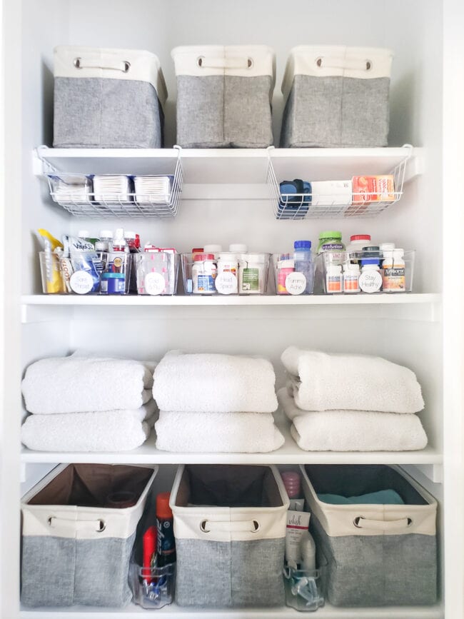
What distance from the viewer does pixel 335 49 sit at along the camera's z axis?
1.03 metres

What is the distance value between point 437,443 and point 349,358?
31 cm

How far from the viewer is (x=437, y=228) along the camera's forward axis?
99 cm

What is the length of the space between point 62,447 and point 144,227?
0.73 m

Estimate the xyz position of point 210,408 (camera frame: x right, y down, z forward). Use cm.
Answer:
(-6, 26, 99)

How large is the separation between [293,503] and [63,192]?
1.11 metres

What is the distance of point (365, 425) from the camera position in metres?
0.99

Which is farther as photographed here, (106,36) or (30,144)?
(106,36)

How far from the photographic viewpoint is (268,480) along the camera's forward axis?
1.19 metres

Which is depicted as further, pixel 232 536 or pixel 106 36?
pixel 106 36

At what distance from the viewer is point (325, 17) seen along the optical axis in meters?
1.29

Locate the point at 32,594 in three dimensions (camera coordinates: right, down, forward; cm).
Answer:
(-50, 71, 96)

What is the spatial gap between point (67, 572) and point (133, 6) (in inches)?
67.6

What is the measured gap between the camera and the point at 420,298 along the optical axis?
3.24 feet

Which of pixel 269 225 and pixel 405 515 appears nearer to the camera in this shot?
pixel 405 515

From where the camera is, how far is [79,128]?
1.03m

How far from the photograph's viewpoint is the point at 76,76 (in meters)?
1.04

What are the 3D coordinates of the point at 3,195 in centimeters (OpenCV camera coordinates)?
(-52, -26, 88)

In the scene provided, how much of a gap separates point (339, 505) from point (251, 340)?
56cm

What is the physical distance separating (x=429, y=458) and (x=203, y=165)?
3.25 ft

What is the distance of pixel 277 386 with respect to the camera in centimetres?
132
